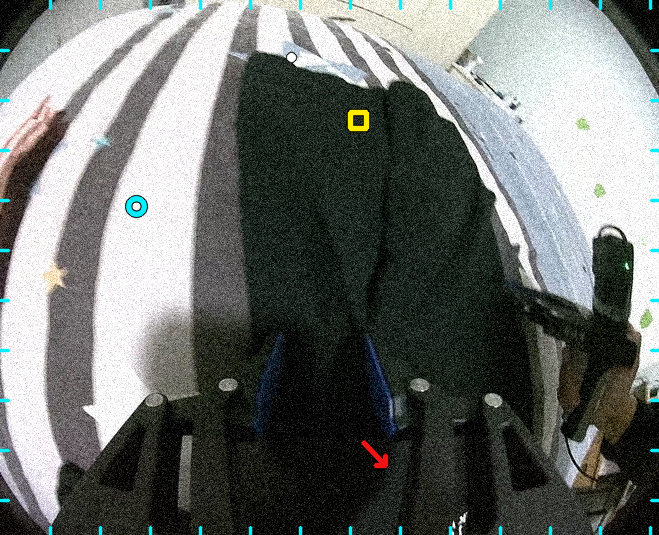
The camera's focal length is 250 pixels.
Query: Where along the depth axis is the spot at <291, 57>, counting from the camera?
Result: 29.1 cm
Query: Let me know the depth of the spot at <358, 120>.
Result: 24.0 cm
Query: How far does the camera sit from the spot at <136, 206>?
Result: 14.1 cm
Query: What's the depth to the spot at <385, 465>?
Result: 13.1 cm
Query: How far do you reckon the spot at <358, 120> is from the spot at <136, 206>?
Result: 23.1 cm
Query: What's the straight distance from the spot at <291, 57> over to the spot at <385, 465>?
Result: 50.5 cm
